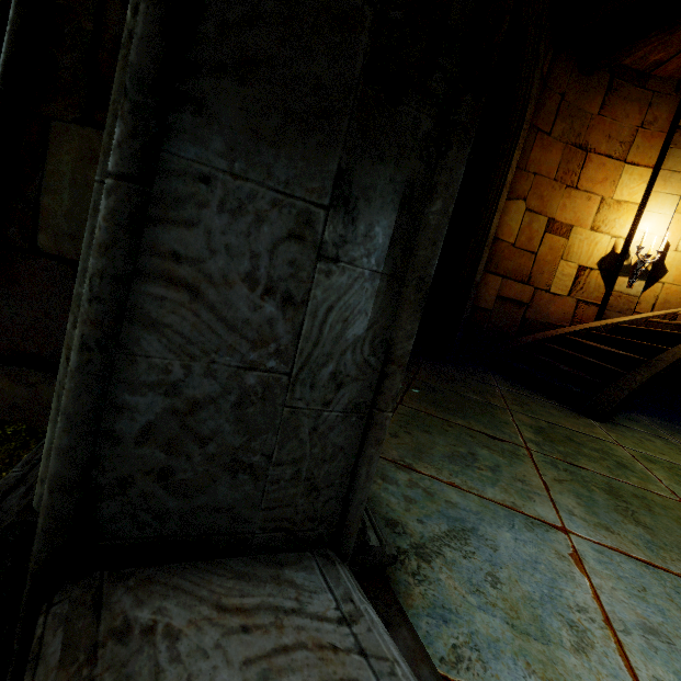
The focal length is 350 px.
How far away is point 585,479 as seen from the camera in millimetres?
2612

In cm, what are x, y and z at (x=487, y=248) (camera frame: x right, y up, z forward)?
(251, 158, 602)

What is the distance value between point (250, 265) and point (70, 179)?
1.25m

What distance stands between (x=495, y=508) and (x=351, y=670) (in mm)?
1492

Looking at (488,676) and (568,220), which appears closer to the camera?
(488,676)

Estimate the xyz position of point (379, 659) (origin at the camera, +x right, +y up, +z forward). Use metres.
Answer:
(0.08, -0.69, 0.76)

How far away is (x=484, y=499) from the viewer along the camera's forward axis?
6.55 feet

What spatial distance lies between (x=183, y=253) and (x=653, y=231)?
855 centimetres

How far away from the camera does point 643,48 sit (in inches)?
204

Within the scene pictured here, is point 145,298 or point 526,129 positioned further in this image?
point 526,129

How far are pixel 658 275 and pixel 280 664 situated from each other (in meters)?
8.71

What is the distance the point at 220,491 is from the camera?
0.85 meters

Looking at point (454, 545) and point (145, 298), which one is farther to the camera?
point (454, 545)

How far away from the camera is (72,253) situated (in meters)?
1.49

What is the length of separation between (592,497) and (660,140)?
737 cm

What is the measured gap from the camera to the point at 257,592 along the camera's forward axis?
2.74ft

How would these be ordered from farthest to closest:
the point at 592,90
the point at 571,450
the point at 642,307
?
the point at 642,307
the point at 592,90
the point at 571,450

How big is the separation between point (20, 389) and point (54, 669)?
4.60ft

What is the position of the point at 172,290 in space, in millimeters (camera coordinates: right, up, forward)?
(-331, 100, 690)

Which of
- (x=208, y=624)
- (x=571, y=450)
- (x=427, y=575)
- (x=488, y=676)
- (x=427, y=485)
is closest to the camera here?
(x=208, y=624)

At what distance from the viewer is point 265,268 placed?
29.3 inches

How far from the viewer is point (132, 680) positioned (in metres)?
0.62

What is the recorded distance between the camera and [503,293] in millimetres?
6735
